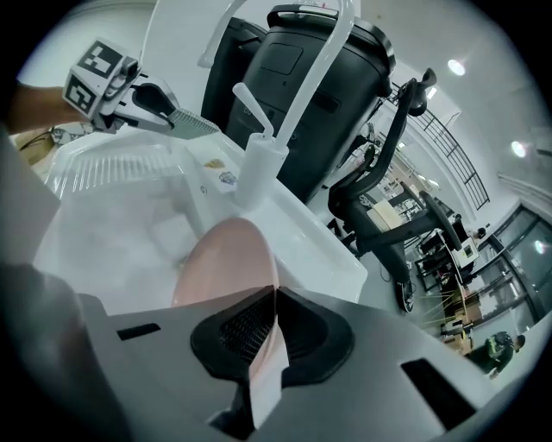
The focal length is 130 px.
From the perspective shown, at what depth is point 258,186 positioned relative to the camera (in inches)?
7.23

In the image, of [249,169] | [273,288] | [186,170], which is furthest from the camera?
[186,170]

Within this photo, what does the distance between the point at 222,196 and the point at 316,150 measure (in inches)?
15.74

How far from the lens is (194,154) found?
0.243 metres

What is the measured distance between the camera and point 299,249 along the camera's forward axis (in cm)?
21.5

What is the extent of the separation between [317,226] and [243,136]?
1.791ft

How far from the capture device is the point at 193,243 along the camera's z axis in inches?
11.34

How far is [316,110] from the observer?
35.1 cm

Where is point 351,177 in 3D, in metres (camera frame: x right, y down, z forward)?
(0.381, -0.227, 0.599)

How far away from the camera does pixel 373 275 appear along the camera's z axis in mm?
1031

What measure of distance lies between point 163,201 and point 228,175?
0.187 meters

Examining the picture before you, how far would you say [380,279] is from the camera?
104.2 centimetres

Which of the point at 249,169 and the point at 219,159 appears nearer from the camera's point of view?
the point at 249,169

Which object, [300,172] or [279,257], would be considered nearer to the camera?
[279,257]

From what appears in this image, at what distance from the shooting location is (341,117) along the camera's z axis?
345 millimetres

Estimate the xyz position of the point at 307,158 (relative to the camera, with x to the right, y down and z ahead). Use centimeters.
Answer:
(11.7, -24.6, 47.2)

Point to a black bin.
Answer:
[297,86]

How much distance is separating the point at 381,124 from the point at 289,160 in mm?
4664
